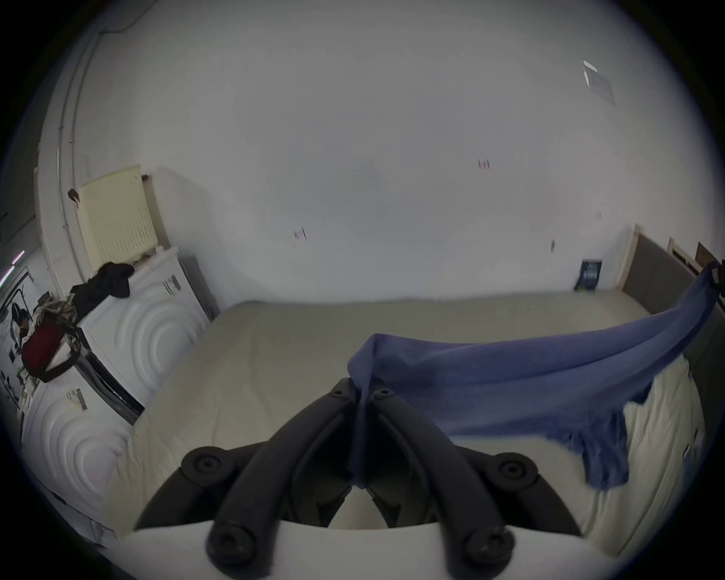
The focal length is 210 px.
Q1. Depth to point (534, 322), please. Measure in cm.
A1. 53.4

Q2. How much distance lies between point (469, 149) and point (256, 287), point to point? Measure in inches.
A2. 38.8

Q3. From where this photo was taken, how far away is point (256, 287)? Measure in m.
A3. 0.894

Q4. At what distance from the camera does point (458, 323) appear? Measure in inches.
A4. 23.6

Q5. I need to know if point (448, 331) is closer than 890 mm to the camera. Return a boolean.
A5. true

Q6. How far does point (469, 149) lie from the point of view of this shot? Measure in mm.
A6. 505

